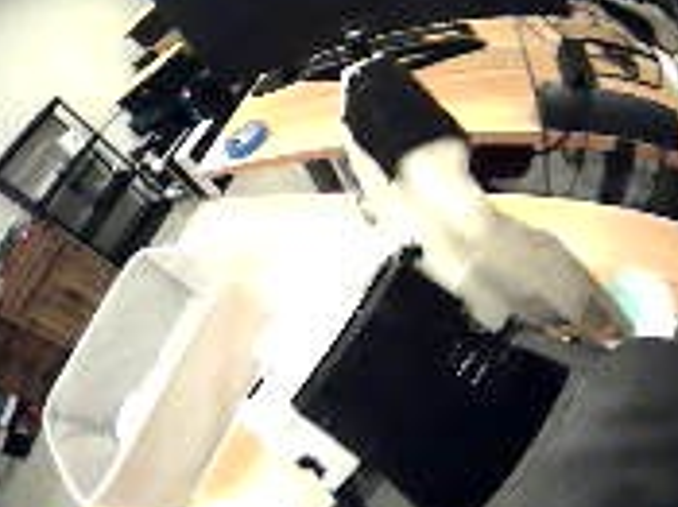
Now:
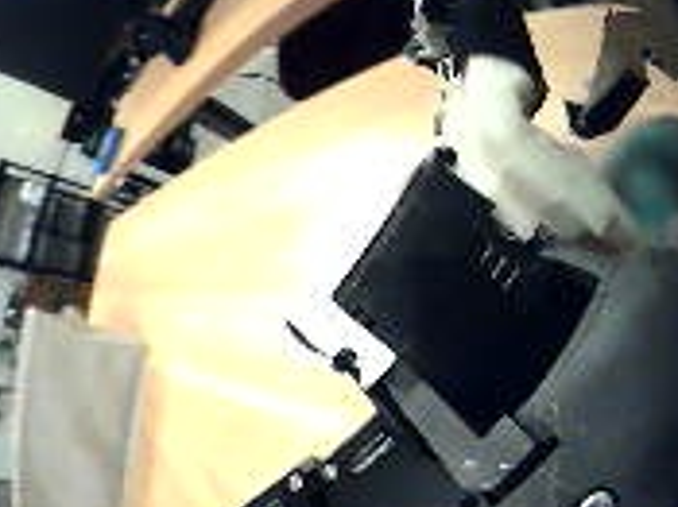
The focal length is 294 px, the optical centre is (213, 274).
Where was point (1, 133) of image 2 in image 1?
[64, 73]
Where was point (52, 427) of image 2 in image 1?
[201, 371]
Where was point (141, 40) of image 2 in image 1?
[297, 61]
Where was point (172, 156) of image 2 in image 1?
hidden
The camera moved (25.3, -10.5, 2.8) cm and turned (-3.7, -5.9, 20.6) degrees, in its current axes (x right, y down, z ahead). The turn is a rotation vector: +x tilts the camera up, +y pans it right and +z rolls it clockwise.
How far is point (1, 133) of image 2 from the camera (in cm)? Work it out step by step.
Same point in image 1: (64, 73)
Lens distortion: too large to triangulate
Depth by eye ≈ 226.1 cm
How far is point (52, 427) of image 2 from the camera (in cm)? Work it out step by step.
Same point in image 1: (201, 371)
Lens distortion: too large to triangulate
Depth by eye ≈ 30.7 cm
